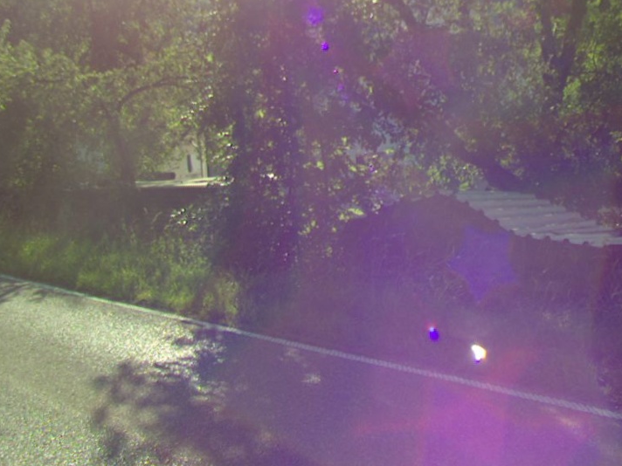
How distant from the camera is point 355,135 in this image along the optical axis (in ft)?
30.7

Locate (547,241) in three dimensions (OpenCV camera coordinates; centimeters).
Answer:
(228, 7, 836)

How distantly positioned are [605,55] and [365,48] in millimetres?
4221

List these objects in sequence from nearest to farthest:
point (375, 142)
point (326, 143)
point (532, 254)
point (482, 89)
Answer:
point (532, 254), point (375, 142), point (482, 89), point (326, 143)

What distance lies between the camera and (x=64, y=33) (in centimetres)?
2247

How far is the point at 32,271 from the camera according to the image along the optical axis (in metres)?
9.43

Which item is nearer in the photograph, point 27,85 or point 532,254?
point 532,254

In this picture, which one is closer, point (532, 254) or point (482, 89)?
point (532, 254)

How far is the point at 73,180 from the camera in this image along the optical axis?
46.3 ft

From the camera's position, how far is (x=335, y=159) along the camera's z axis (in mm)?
10126

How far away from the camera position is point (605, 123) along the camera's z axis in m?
11.6

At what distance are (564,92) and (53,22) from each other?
15.9 meters

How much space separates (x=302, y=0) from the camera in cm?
900

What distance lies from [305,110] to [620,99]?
430 cm

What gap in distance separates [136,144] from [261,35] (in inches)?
174

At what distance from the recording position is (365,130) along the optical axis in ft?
30.5

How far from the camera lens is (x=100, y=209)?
13.7 metres

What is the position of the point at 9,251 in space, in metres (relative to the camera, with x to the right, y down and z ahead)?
(-3.48, 0.19, 10.36)

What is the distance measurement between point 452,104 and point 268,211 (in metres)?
2.26

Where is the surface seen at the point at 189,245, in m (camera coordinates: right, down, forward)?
(-1.56, 0.13, 11.45)

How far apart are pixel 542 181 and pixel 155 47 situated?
14615mm

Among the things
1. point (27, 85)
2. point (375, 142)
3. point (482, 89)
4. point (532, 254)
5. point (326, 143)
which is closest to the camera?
point (532, 254)

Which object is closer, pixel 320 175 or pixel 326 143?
pixel 320 175
